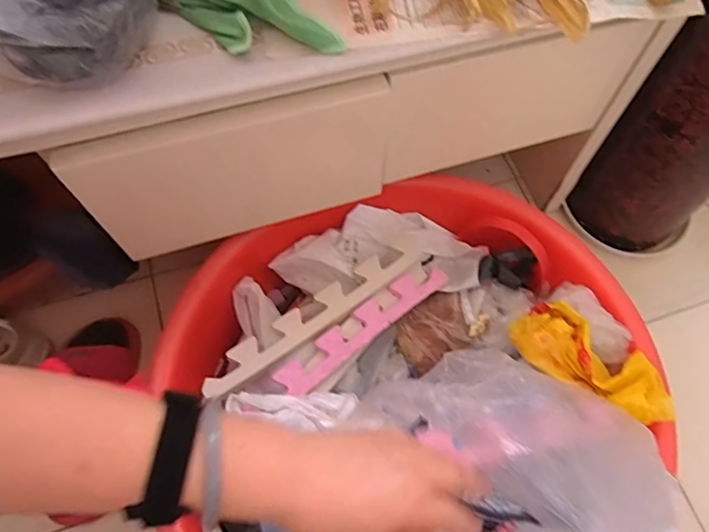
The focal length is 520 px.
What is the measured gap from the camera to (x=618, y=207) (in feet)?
2.437

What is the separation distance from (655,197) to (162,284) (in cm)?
70.4

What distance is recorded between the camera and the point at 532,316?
559 mm

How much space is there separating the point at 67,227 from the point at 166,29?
28.2 cm

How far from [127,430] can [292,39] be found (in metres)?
0.315

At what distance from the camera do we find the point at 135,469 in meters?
0.282

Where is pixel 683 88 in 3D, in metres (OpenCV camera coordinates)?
(0.370, -0.200, 0.569)

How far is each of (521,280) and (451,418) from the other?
0.294 m

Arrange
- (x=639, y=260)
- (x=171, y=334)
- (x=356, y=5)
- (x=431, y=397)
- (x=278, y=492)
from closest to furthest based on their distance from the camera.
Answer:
(x=278, y=492)
(x=431, y=397)
(x=356, y=5)
(x=171, y=334)
(x=639, y=260)

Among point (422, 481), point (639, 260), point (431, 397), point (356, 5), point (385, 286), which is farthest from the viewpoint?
point (639, 260)

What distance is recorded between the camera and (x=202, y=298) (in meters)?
0.567

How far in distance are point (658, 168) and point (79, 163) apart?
2.150ft

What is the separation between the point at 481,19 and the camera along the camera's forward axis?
0.428 metres

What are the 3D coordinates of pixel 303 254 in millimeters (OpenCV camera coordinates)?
(-60, -13, 629)

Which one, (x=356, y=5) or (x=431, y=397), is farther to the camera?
(x=356, y=5)

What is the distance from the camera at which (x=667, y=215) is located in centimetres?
72.4

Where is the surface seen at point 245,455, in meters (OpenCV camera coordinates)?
(-0.061, 0.106, 0.298)

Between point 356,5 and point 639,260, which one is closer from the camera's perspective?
point 356,5

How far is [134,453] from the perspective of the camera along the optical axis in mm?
283

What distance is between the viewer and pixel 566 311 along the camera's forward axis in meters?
0.547

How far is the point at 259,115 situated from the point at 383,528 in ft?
1.072

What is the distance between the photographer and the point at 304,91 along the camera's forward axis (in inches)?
17.29

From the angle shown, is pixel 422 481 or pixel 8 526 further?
pixel 8 526
